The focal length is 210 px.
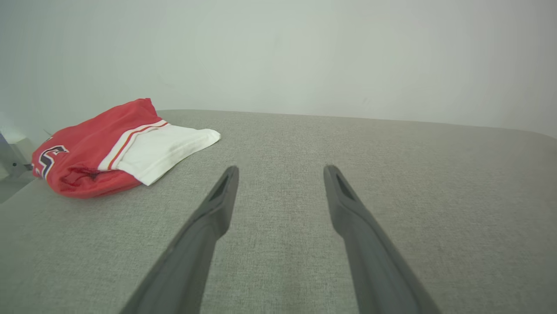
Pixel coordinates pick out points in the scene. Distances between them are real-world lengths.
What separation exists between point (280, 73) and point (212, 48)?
19.0 centimetres

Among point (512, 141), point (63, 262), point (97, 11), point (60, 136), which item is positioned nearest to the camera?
point (63, 262)

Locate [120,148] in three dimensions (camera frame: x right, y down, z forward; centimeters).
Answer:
(-19.8, -2.3, 25.7)

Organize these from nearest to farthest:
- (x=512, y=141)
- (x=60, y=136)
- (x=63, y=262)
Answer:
(x=63, y=262), (x=60, y=136), (x=512, y=141)

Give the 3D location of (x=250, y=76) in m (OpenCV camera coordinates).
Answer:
(-0.078, -0.253, 0.582)

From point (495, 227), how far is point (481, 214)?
18 millimetres

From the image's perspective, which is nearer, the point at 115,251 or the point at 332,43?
the point at 115,251

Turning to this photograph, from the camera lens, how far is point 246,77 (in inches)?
23.02

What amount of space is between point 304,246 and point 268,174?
4.12 inches

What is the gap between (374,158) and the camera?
12.07 inches

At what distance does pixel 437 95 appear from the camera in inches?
23.79

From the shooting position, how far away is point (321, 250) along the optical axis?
194 millimetres

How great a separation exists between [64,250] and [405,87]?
2.503 feet

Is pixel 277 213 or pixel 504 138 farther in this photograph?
pixel 504 138

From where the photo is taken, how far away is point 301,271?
0.181m

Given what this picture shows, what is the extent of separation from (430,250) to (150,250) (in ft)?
0.871

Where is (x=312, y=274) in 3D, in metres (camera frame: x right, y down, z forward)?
(0.029, 0.092, 0.179)

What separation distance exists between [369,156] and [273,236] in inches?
7.69

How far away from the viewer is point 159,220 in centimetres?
21.3

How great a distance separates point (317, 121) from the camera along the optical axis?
0.424 meters

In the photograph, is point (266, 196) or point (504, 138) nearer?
point (266, 196)

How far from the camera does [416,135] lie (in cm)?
38.8

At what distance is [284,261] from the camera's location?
0.612ft
